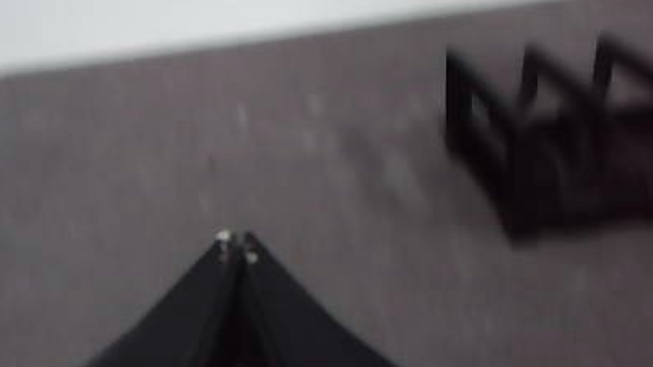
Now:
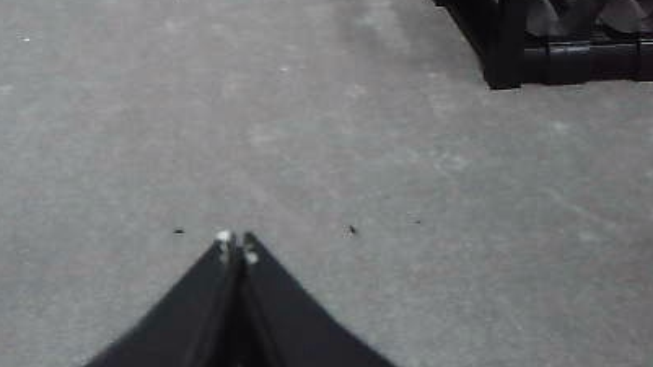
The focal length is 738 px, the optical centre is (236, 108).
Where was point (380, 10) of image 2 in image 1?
[399, 170]
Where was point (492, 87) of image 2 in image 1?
[511, 239]
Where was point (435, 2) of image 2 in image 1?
[450, 158]
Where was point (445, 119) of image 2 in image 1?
[469, 279]
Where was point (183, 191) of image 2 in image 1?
out of view
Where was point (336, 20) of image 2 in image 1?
[357, 182]
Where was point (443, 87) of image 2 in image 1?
[465, 245]
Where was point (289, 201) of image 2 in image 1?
out of view
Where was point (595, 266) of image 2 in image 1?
out of view
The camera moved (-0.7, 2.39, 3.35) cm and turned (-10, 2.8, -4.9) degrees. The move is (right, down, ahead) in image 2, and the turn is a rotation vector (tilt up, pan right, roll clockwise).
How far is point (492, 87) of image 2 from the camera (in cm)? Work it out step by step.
Match in image 1: (511, 239)
Lens distortion: small
With the camera's turn undone = (511, 239) rotated by (10, -2.8, 4.9) degrees = (460, 129)
Parallax in y = 129 − 87 = 42 px
Pixels from centre = 129 − 108 = 21 px
Depth = (focal length × move down − pixels from centre × move ahead) / parallax = (738 × 2.39 − 21 × 3.35) / 42 = (1763.82 − 70.35) / 42 = 1693.47 / 42 = 40.3 cm
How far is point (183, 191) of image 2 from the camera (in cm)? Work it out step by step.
Match in image 1: out of view, so can't triangulate
Depth by eye ≈ 33.1 cm
